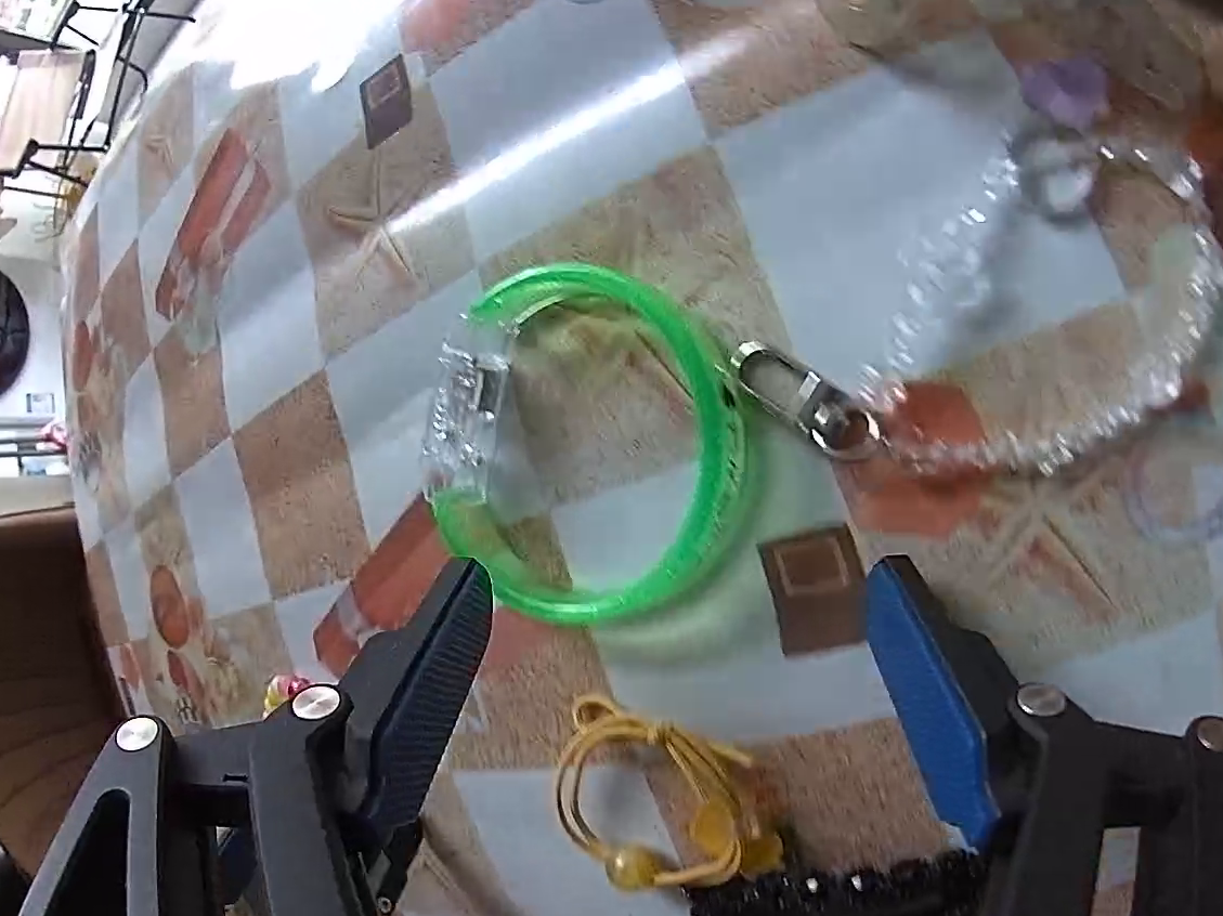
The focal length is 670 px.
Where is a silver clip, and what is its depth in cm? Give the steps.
Location: (822, 409)
Edge pixels: (733, 352), (875, 450)
Size in the image = √((875 − 733)² + (450 − 352)²) = 173 px
True size ≈ 3.4 cm
Depth = focal length × true size / size in the image = 670 × 3.4 / 173 = 13.2 cm
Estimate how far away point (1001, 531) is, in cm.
11.3
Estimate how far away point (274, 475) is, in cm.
19.6
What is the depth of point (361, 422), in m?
0.177
